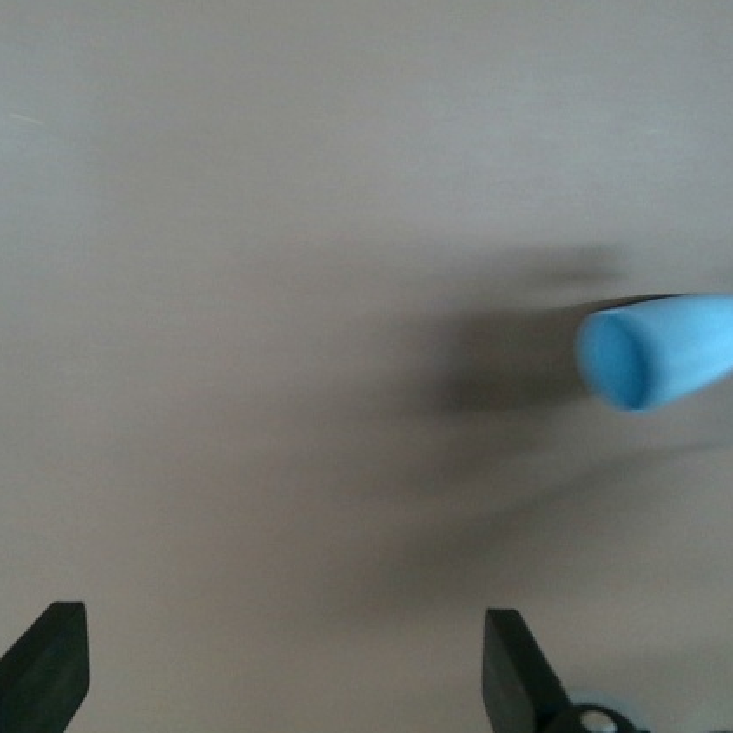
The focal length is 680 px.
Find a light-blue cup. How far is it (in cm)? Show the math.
Pixel: (648, 353)
Edges: (663, 297), (685, 395)
Apparent span = √((685 − 663)² + (395 − 297)²) = 100 px
Physical span ≈ 6.8 cm
Depth = focal length × physical span / apparent span = 680 × 6.8 / 100 = 46.2 cm
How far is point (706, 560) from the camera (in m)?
0.61
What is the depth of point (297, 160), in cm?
44.4
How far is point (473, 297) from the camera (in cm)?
49.5
